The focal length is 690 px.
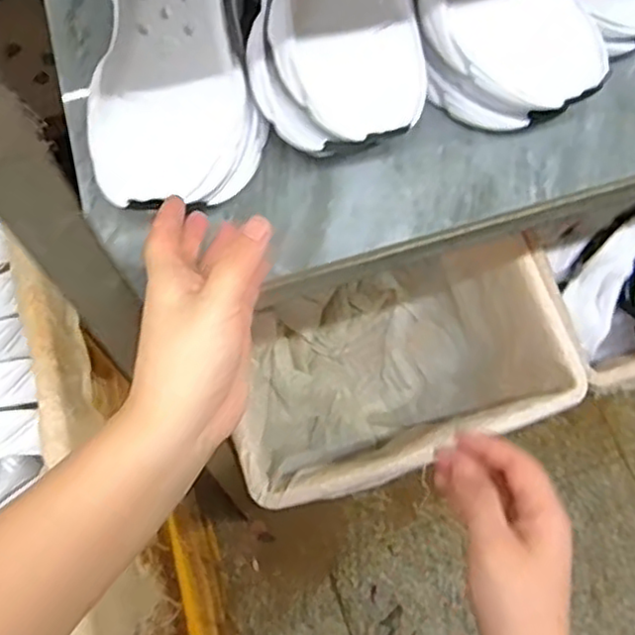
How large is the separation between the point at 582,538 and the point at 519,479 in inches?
41.58

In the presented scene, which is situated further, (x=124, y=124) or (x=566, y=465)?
(x=566, y=465)

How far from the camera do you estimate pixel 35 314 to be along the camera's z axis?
2.124 ft

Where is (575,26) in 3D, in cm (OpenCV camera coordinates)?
(18.8, -21.3, 48.2)

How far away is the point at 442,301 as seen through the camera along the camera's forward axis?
1.318m

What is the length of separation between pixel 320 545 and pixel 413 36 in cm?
103.8

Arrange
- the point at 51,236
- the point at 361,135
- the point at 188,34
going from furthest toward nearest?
the point at 188,34 → the point at 361,135 → the point at 51,236

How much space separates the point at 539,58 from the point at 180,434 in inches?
14.22

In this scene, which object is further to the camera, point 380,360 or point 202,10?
point 380,360

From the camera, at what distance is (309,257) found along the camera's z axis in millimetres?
494

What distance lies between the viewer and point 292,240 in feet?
1.654

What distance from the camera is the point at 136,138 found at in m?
0.484

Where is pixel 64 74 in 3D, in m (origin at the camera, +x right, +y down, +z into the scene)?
(-0.214, -0.207, 0.579)

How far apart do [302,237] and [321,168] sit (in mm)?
61

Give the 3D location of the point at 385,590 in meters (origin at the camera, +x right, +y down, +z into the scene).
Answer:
(0.125, 0.489, 1.283)

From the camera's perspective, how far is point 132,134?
0.484 meters

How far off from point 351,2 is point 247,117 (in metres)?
0.114

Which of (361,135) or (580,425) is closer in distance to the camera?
(361,135)

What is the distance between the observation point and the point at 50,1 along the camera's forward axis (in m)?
0.591

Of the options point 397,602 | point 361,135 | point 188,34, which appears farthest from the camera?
point 397,602

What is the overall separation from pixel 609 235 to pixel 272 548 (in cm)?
81.2

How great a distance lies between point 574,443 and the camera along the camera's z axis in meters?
1.348

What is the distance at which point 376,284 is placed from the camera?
129.5 cm
